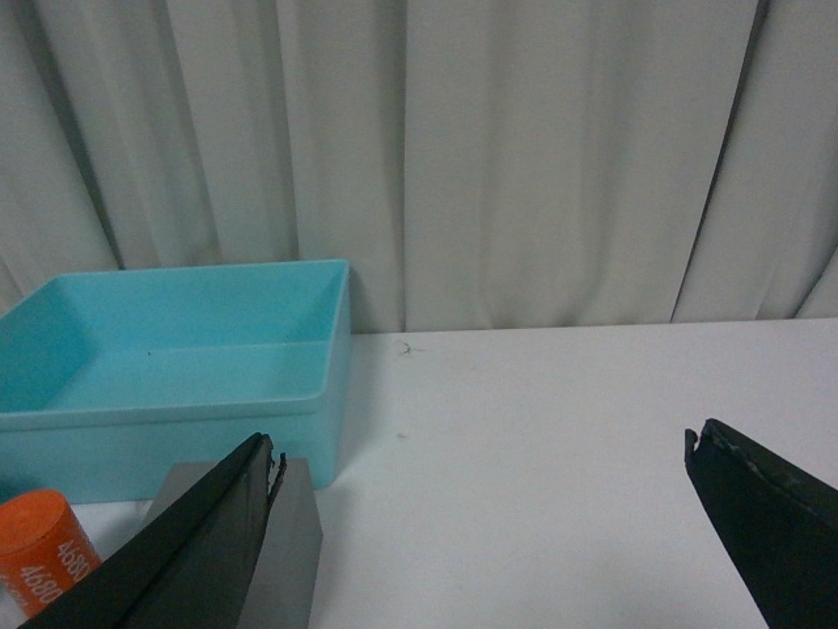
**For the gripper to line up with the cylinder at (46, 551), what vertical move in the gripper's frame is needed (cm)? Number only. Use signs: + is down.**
20.0

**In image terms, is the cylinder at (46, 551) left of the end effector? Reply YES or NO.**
YES.

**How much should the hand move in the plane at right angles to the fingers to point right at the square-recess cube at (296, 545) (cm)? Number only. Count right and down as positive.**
-8.2, 20.1

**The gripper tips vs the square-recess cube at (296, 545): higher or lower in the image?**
Higher.

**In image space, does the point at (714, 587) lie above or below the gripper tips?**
Below.

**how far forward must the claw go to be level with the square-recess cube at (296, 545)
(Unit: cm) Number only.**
12.5

